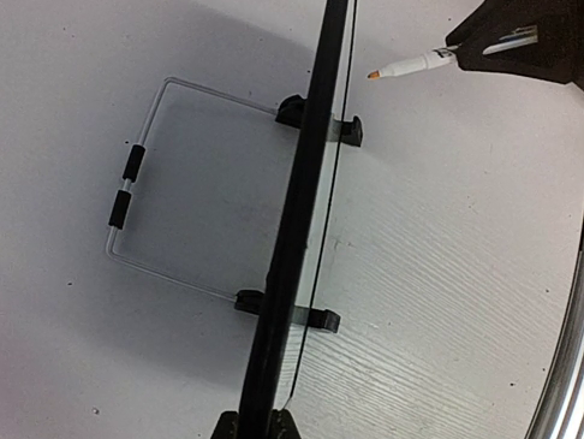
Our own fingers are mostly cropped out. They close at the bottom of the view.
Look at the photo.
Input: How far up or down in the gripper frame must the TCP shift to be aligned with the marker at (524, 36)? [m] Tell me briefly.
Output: Shift 0.10 metres up.
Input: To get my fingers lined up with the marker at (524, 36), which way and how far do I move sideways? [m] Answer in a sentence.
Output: The off-center distance of the marker at (524, 36) from the gripper centerline is 0.16 metres to the right.
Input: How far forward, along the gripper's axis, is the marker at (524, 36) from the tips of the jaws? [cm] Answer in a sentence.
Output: The fingertips would draw level with the marker at (524, 36) after a forward move of 15 centimetres.
